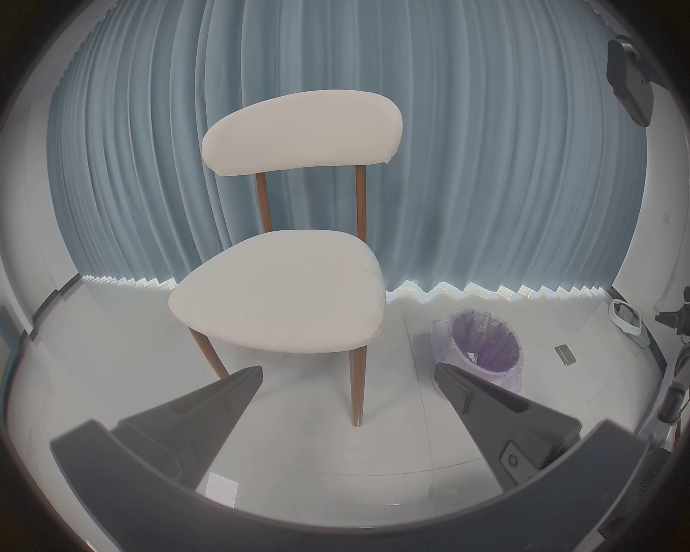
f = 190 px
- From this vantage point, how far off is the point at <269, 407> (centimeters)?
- Somewhere near 49.2 centimeters.
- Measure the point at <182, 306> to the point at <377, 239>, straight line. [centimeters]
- I'd say 76.5 centimeters.
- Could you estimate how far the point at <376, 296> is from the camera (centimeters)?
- About 27.5 centimeters.
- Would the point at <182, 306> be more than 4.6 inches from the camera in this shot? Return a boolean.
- true
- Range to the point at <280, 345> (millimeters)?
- Estimated at 214 millimeters.
